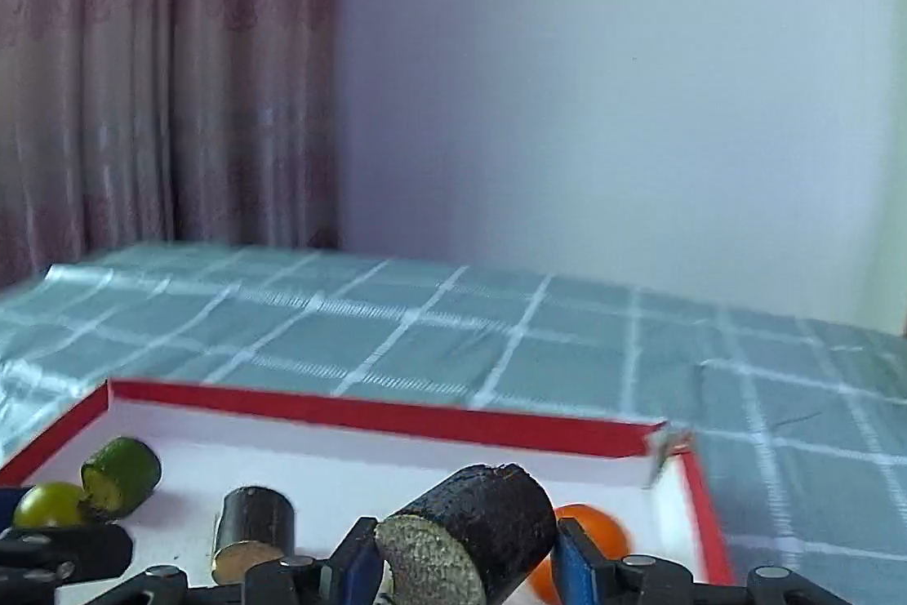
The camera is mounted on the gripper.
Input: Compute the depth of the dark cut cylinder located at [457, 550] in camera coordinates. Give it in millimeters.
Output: About 119 millimeters
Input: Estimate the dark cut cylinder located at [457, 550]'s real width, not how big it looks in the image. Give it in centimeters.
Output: About 3 centimeters
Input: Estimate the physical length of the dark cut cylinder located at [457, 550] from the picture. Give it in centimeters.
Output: About 4 centimeters
